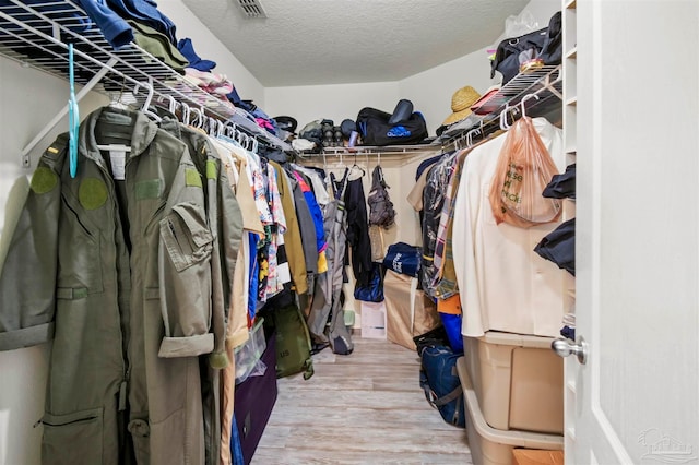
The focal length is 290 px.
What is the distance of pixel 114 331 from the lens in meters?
0.88

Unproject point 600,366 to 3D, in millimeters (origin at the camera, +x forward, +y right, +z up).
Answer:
(586, 503, -268)

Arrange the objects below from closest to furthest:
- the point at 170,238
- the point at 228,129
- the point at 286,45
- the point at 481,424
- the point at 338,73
the point at 170,238, the point at 481,424, the point at 228,129, the point at 286,45, the point at 338,73

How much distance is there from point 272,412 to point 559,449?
1501 mm

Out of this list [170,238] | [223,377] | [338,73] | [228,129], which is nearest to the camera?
[170,238]

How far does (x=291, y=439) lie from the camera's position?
1619 mm

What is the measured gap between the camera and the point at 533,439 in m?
1.19

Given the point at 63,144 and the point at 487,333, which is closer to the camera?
the point at 63,144

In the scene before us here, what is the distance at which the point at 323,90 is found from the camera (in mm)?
2971

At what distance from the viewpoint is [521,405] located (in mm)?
1235

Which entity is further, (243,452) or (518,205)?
(243,452)

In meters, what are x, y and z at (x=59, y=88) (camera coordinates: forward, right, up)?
(0.97, -0.96, 0.47)

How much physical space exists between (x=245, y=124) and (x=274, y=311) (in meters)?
1.30

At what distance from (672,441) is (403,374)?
6.51 ft

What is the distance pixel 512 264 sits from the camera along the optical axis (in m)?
1.21

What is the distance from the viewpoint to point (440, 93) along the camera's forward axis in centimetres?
262

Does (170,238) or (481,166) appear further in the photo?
(481,166)

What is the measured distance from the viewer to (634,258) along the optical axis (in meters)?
0.47

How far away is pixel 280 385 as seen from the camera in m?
2.10

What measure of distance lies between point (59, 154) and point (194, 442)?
962 millimetres

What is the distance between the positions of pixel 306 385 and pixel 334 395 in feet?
0.79

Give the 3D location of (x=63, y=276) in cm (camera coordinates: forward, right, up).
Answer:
(85, -83, -13)

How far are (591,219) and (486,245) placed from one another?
0.63 meters
